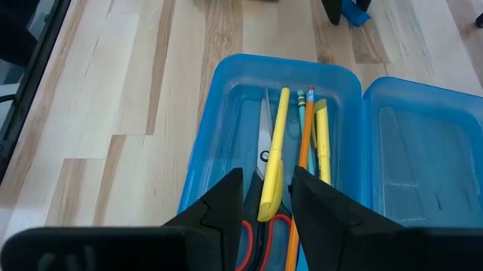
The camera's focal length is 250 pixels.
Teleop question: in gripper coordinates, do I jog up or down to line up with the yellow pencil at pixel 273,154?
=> To aim directly at the yellow pencil at pixel 273,154, the end effector must shift, in its own frame, down.
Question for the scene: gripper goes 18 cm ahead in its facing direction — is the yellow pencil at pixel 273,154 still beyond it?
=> No
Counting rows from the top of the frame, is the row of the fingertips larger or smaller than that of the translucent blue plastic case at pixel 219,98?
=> The row number is larger for the fingertips.
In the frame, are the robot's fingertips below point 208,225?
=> No.
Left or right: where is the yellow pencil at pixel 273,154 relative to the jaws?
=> Should be right.
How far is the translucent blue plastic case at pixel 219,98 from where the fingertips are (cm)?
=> The translucent blue plastic case at pixel 219,98 is 15.6 cm away.
